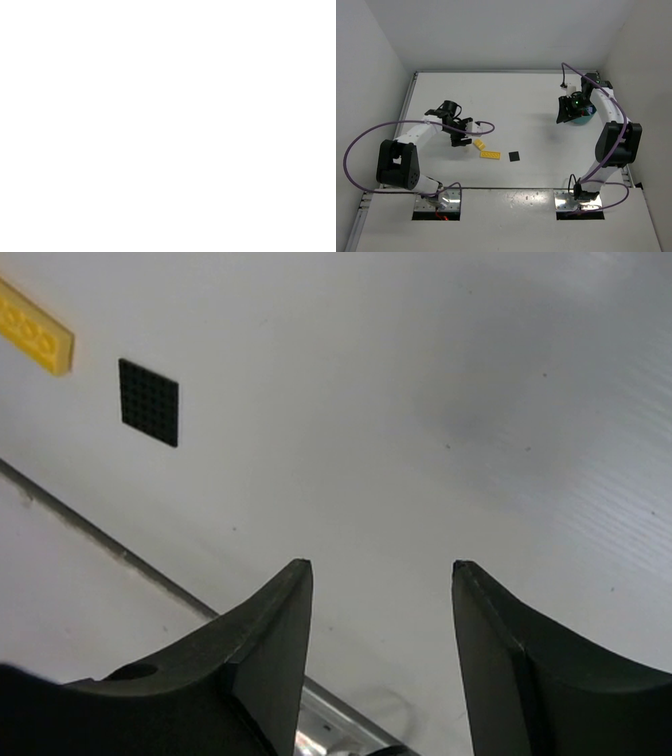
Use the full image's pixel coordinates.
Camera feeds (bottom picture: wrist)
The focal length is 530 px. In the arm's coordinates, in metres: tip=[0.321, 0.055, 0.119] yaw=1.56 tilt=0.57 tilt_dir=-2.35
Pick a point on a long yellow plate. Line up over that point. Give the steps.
Long yellow plate: at (11, 316)
Spot straight below the gripper: (499, 424)
Error right in the picture ≈ -0.335 m
Error up in the picture ≈ 0.036 m
Picture right, in the arm's axes = (cos(yaw), sin(yaw)) = (cos(1.56), sin(1.56)) = (0.011, 1.000)
Picture up, in the arm's axes = (-sin(yaw), cos(yaw)) = (-1.000, 0.011)
Move = error right × picture right + error up × picture up = -0.335 × (0.011, 1.000) + 0.036 × (-1.000, 0.011) = (-0.040, -0.335) m
Target = tip + move = (0.321, 0.055) + (-0.040, -0.335) = (0.281, -0.280) m
Distance to move = √((-0.040)² + (-0.335)²) = 0.337 m
Lined up before the move (within 0.02 m)? 0.337 ≥ 0.02, so no
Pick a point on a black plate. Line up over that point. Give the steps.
Black plate: at (146, 401)
Spot straight below the gripper: (499, 424)
Error right in the picture ≈ -0.236 m
Error up in the picture ≈ -0.016 m (measured parallel to the ground, though from here the point appears above the landing spot)
Picture right, in the arm's axes = (cos(yaw), sin(yaw)) = (cos(1.56), sin(1.56)) = (0.011, 1.000)
Picture up, in the arm's axes = (-sin(yaw), cos(yaw)) = (-1.000, 0.011)
Move = error right × picture right + error up × picture up = -0.236 × (0.011, 1.000) + (-0.016) × (-1.000, 0.011) = (0.013, -0.236) m
Target = tip + move = (0.321, 0.055) + (0.013, -0.236) = (0.334, -0.181) m
Distance to move = √(0.013² + (-0.236)²) = 0.236 m
Lined up before the move (within 0.02 m)? 0.236 ≥ 0.02, so no
